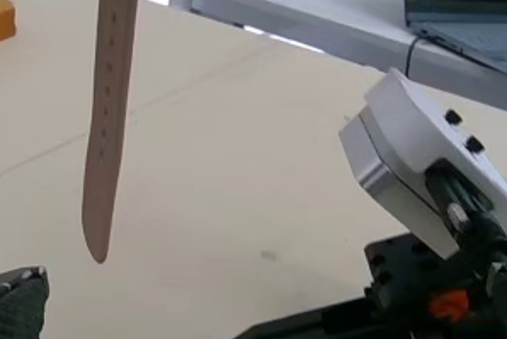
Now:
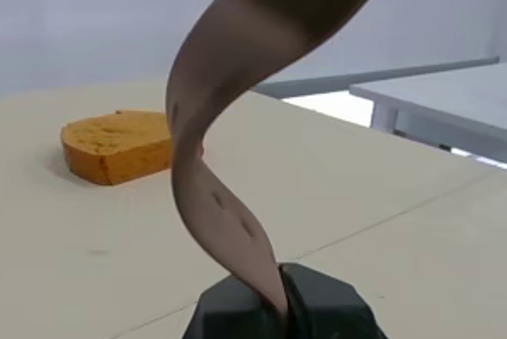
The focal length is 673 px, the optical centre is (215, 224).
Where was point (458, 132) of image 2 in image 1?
[248, 10]
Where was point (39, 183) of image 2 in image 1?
out of view
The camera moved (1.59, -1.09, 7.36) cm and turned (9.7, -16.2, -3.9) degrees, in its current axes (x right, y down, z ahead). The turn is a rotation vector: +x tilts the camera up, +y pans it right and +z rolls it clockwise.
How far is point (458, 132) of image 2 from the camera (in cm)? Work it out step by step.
In image 1: (248, 10)
Lens distortion: small
Corrected for the turn = (248, 10) rotated by (-9.7, 16.2, 3.9) degrees = (453, 132)
Parallax in x = 453 - 458 = -5 px, too small to triangulate
Depth by eye ≈ 89.1 cm
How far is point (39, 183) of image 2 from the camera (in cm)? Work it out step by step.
In image 1: out of view, so can't triangulate
Depth by eye ≈ 46.5 cm
